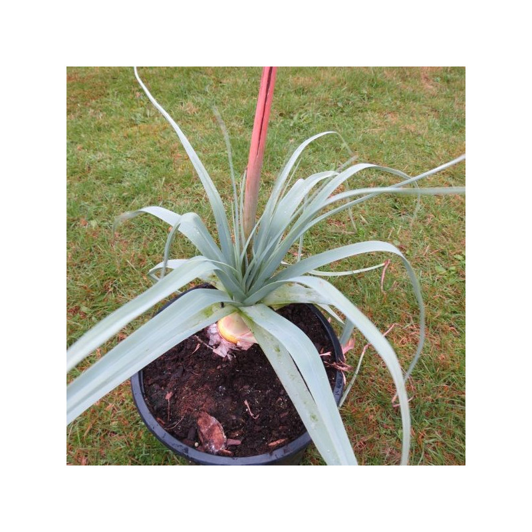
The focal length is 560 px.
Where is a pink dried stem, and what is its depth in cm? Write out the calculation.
Location: (257, 147)
Edges: (245, 238), (269, 66)
Apparent span = √((269 - 245)² + (238 - 66)²) = 174 px
Actual span ≈ 23.8 cm
Depth = focal length · actual span / apparent span = 560 · 23.8 / 174 = 76.6 cm
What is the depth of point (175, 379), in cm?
87.3
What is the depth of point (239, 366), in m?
0.88
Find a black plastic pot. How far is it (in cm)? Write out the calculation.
Location: (207, 458)
Edges: (155, 436), (338, 400)
Apparent span = √((338 - 155)² + (436 - 400)²) = 187 px
Actual span ≈ 26.5 cm
Depth = focal length · actual span / apparent span = 560 · 26.5 / 187 = 79.4 cm
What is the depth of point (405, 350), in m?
1.14
